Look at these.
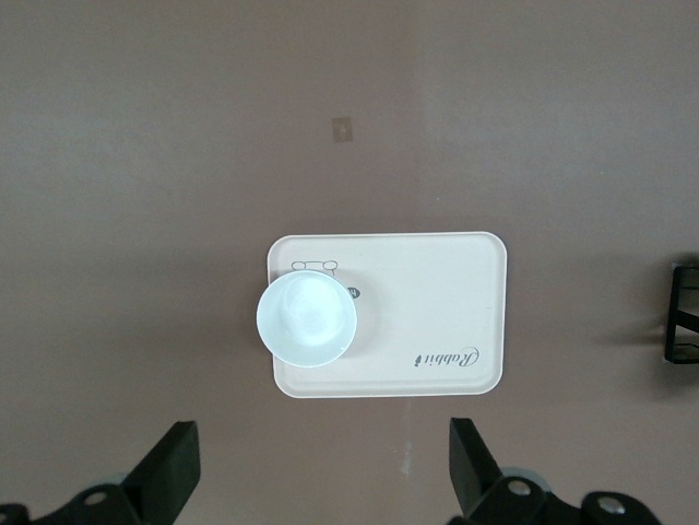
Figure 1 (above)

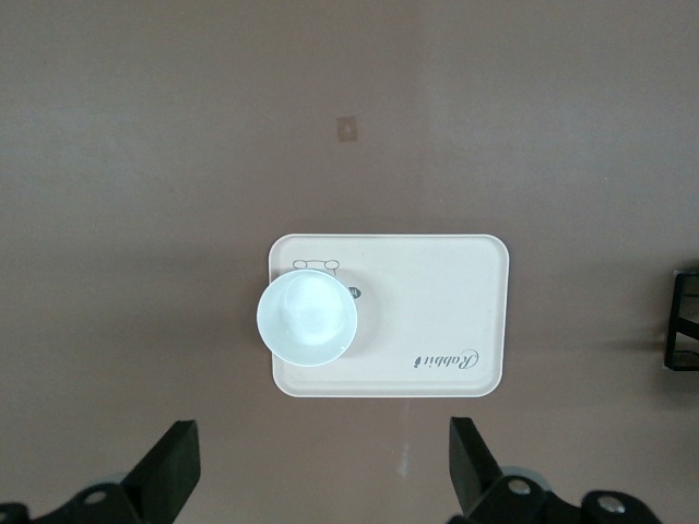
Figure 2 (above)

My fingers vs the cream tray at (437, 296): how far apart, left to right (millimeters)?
Right 120 millimeters.
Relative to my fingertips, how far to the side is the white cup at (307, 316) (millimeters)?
Left 49 millimeters.
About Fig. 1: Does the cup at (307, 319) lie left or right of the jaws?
Left.
